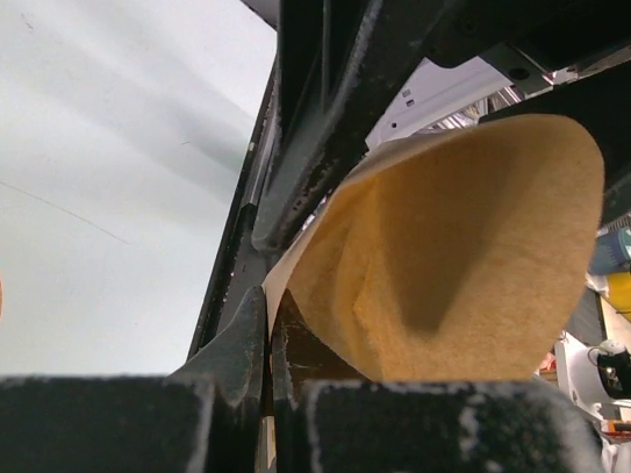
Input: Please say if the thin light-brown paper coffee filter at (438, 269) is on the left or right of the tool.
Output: Right
